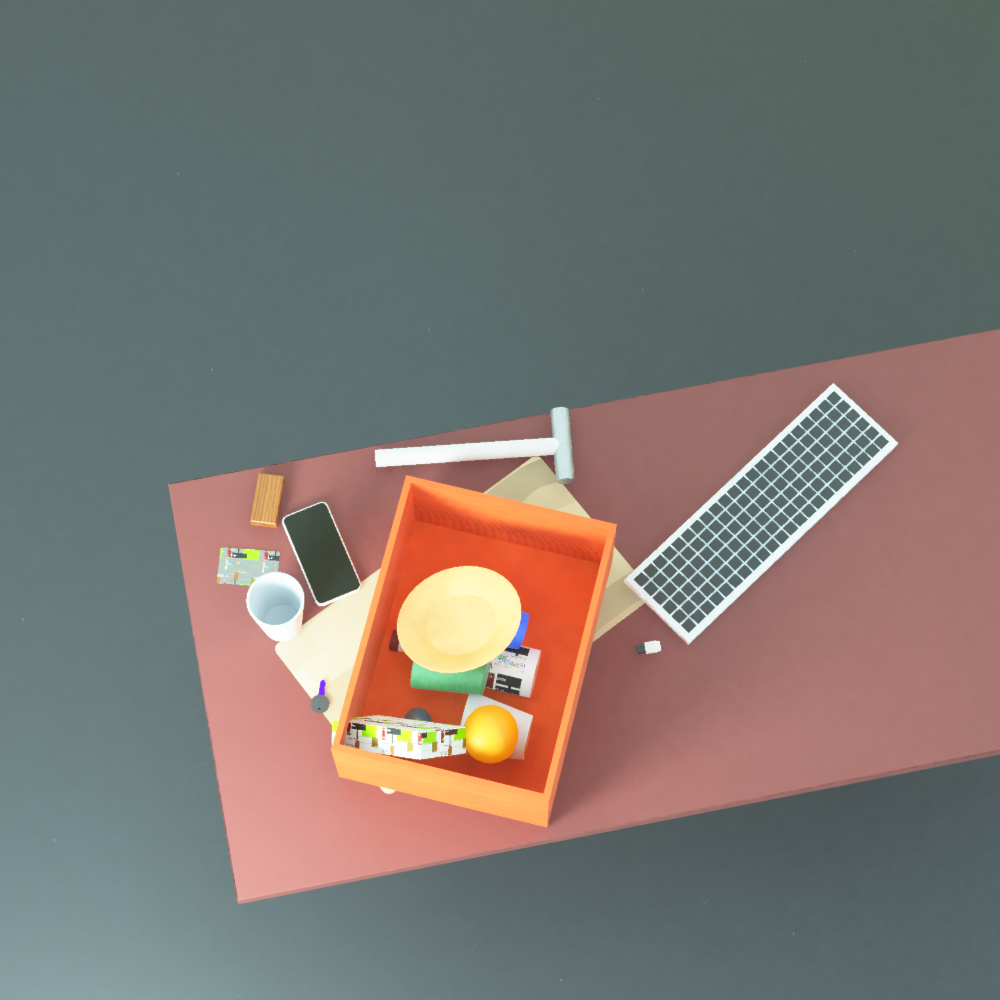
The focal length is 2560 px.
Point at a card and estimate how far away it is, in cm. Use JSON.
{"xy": [245, 565], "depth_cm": 368.6}
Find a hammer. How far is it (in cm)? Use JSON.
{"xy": [495, 450], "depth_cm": 371.4}
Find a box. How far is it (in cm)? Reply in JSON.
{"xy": [404, 737], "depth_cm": 340.7}
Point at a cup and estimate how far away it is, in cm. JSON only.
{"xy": [277, 605], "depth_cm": 366.1}
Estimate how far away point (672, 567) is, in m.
3.66
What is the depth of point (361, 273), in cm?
460.6
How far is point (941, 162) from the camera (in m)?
4.67
